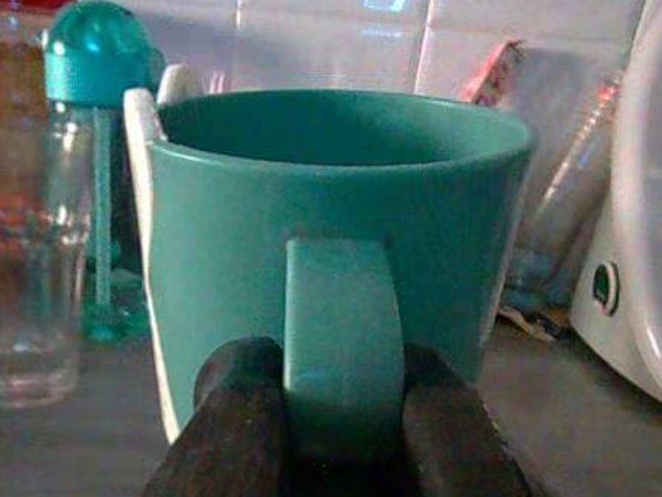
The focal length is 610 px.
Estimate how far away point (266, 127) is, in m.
0.18
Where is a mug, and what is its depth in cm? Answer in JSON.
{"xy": [336, 224], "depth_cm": 9.3}
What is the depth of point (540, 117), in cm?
57.0
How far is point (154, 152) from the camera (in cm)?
10.8
